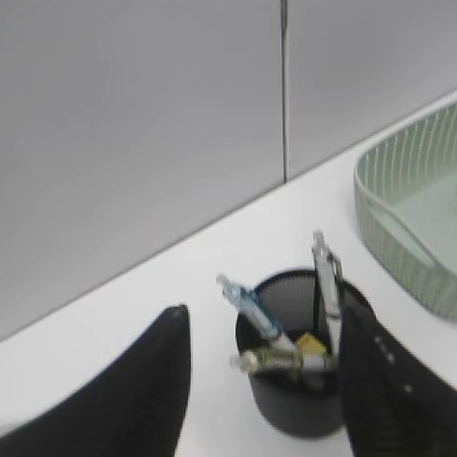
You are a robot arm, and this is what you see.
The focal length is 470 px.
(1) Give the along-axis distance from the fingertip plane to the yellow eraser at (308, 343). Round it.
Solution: approx. 18 cm
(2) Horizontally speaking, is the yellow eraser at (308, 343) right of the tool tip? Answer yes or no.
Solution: yes
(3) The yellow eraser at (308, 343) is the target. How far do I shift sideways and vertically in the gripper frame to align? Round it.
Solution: right: 3 cm, down: 13 cm
